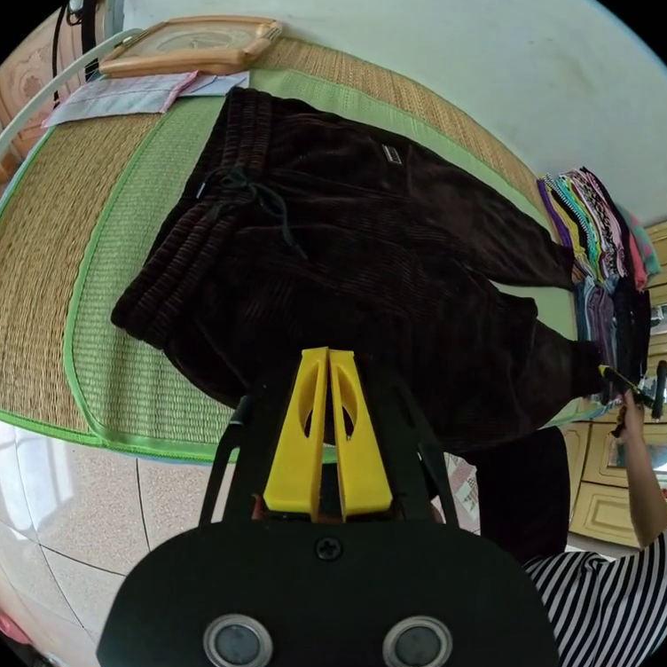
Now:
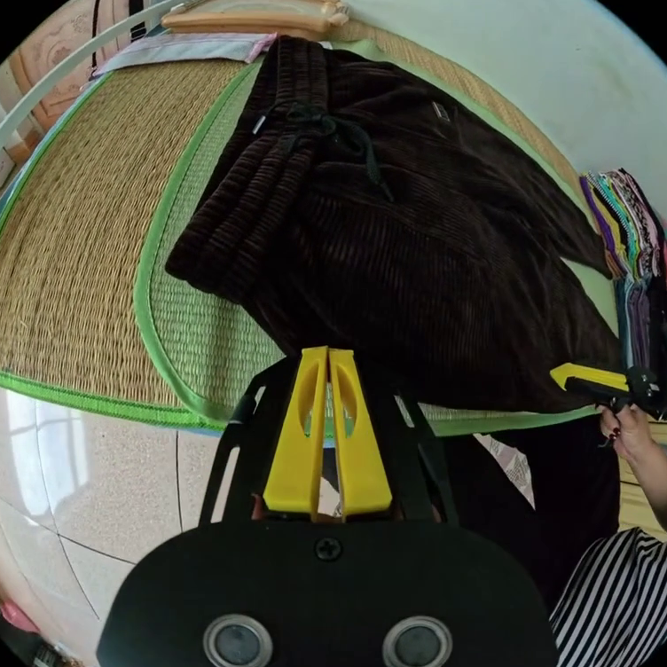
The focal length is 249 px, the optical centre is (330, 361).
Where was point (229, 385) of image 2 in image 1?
[124, 416]
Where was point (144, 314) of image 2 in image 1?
[68, 364]
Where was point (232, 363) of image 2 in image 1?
[126, 400]
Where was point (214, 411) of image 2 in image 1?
[112, 435]
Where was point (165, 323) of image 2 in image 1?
[80, 370]
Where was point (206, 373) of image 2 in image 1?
[104, 408]
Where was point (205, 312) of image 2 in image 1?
[103, 363]
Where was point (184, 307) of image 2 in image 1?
[90, 359]
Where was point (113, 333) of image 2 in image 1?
[50, 377]
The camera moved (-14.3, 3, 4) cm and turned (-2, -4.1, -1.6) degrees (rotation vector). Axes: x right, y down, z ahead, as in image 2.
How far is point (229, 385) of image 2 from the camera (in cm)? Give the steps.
Same point in image 1: (124, 416)
Lens distortion: too large to triangulate
Depth by eye ≈ 20.4 cm
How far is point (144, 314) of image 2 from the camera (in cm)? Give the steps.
Same point in image 1: (68, 364)
Lens distortion: too large to triangulate
Depth by eye ≈ 18.4 cm
